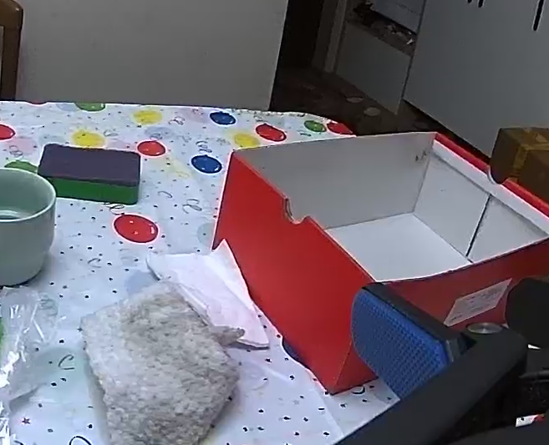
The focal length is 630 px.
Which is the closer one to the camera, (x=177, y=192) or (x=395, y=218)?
(x=177, y=192)

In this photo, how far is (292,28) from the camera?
3.29 meters

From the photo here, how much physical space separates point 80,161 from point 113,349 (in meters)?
0.28

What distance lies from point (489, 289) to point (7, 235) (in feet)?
1.25

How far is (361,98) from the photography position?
3.14 metres

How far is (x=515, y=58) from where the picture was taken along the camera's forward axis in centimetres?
226.2

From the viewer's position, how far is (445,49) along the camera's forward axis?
102.59 inches

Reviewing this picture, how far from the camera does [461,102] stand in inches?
100.91

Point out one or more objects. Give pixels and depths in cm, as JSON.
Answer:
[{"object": "fuzzy beige cloth", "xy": [158, 369], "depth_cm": 39.6}, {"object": "green cup", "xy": [3, 223], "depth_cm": 42.8}, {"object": "balloon-print tablecloth", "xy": [74, 118], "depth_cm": 76.2}]

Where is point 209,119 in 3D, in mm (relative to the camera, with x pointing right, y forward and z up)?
(-89, 847, 140)

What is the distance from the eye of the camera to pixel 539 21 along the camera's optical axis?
2.14m

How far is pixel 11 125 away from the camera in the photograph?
0.71 m

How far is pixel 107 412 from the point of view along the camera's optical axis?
390mm

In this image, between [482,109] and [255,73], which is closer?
[255,73]

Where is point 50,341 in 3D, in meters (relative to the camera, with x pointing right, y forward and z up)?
(-0.161, 0.434, -0.091)

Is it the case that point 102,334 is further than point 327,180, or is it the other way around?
point 327,180

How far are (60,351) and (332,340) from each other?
195 millimetres

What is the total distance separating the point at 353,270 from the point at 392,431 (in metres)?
0.35
